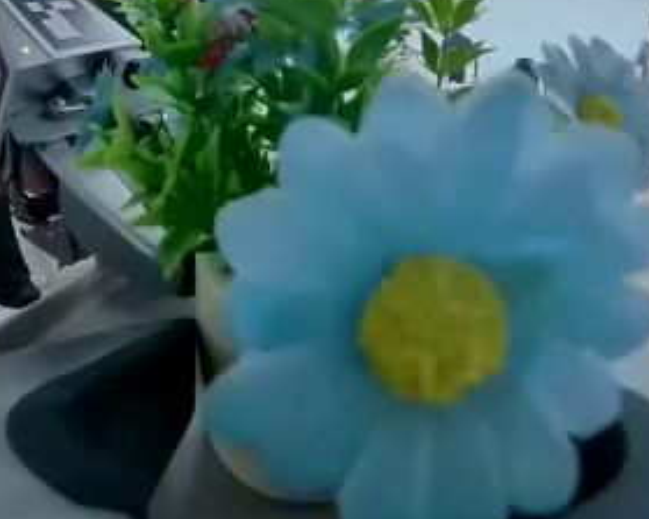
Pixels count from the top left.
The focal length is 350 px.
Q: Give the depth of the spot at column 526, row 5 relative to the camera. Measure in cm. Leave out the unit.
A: 336.7
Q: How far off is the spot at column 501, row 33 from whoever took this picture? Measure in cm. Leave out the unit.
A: 364.0
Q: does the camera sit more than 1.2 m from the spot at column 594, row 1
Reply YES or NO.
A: YES
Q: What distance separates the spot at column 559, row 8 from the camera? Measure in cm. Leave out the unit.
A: 319.6
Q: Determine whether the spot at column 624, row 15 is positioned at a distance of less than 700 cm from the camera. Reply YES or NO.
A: YES
